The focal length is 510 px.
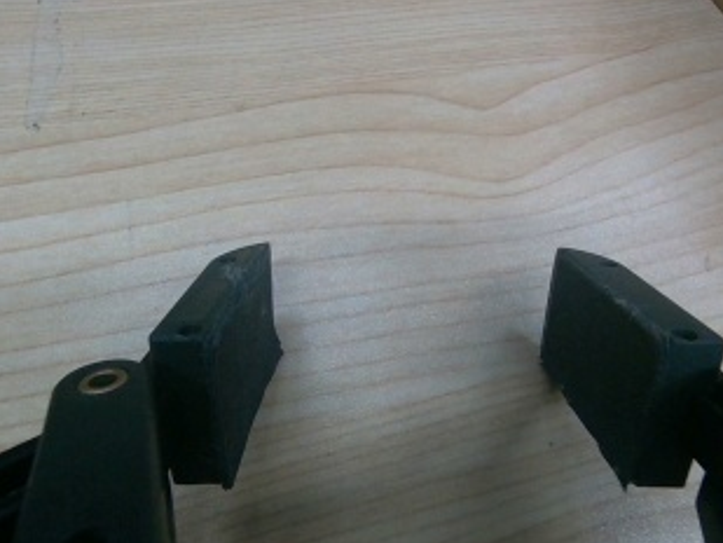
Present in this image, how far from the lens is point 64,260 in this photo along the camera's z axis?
11.8 centimetres

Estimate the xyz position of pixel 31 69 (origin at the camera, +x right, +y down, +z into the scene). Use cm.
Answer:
(-9.6, -5.9, 14.7)

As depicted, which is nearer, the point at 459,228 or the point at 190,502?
the point at 190,502

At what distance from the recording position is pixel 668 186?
126 mm

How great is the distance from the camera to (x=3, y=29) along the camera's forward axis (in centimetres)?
15.5

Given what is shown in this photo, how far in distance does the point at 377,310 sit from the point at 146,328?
5.0cm

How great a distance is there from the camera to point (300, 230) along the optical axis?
0.121m

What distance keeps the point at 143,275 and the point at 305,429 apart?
0.052 metres

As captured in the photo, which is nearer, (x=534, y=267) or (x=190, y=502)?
(x=190, y=502)

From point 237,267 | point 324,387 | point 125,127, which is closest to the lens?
point 237,267

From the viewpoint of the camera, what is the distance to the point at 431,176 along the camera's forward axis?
0.128 m

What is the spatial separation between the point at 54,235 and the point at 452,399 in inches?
3.93

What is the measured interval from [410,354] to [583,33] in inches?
4.54

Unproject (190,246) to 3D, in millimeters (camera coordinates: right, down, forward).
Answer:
(-40, -6, 119)

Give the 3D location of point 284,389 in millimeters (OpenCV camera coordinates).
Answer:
(-16, 24, 104)

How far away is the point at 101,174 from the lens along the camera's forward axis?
0.129 m

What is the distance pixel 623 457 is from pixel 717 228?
0.253 feet

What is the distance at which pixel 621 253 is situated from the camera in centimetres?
11.8

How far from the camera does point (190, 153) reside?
0.434 ft

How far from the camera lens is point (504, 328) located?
0.360 ft

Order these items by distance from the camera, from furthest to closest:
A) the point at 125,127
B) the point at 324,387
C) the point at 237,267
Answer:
the point at 125,127 → the point at 324,387 → the point at 237,267

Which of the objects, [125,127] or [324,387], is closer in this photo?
[324,387]
